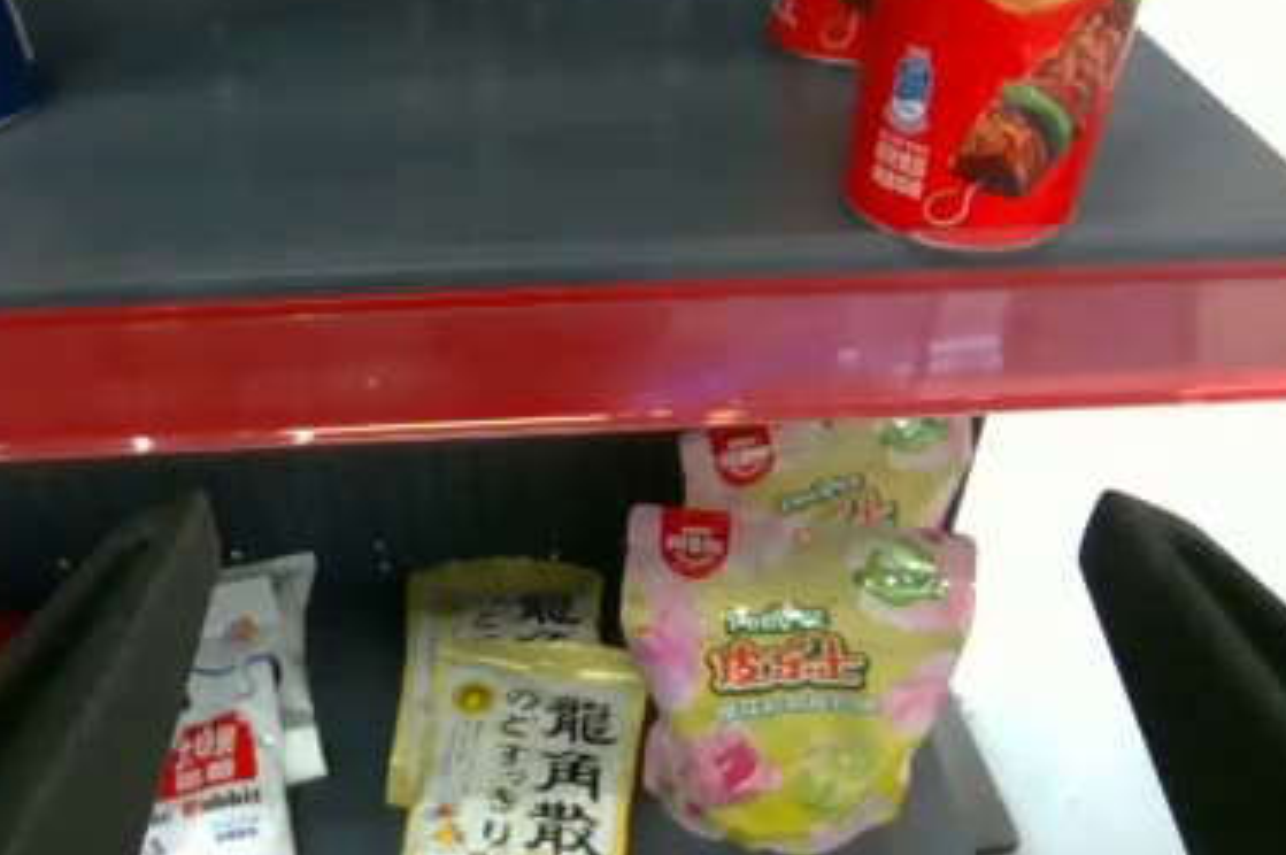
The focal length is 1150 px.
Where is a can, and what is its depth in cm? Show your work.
Pixel: (1001, 29)
Opposite edges: (863, 63), (1103, 108)
Span in the image = sqrt((1103 - 863)**2 + (108 - 63)**2) = 244 px
Actual span ~ 6.1 cm
Depth = focal length * actual span / span in the image = 1150 * 6.1 / 244 = 28.8 cm
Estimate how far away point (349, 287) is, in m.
0.31
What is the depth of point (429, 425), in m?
0.31
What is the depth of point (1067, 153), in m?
0.30
